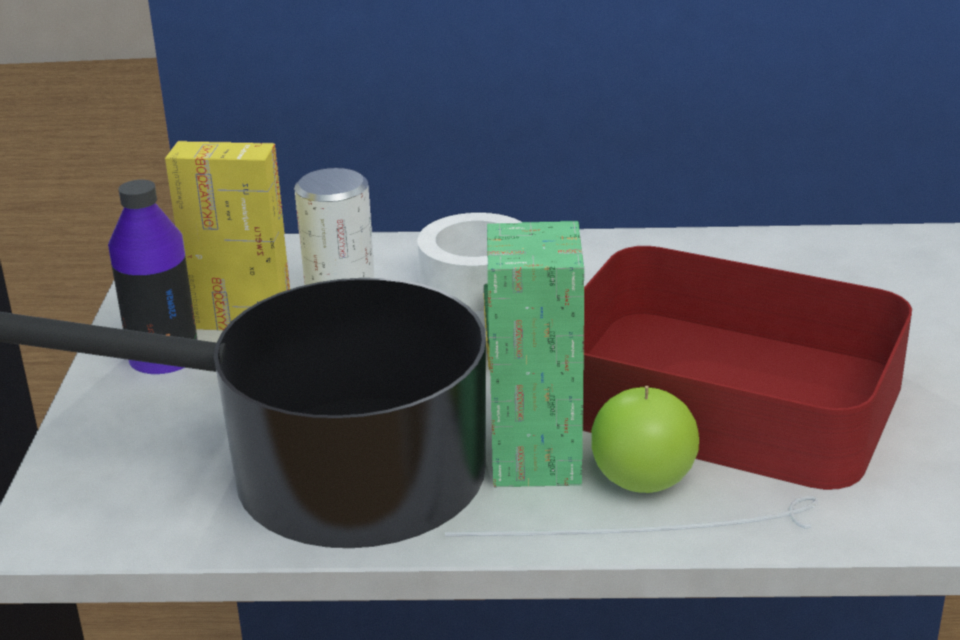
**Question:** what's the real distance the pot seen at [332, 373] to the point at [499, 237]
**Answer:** 0.7 feet.

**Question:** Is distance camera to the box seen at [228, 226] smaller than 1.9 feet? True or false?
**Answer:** False.

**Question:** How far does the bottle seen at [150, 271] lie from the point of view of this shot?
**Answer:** 3.9 feet.

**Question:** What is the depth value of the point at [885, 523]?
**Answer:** 3.4 feet.

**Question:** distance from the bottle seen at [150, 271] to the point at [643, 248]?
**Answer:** 1.4 feet.

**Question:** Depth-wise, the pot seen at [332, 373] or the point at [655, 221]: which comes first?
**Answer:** The pot seen at [332, 373].

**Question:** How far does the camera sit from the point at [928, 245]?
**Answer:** 4.6 feet.

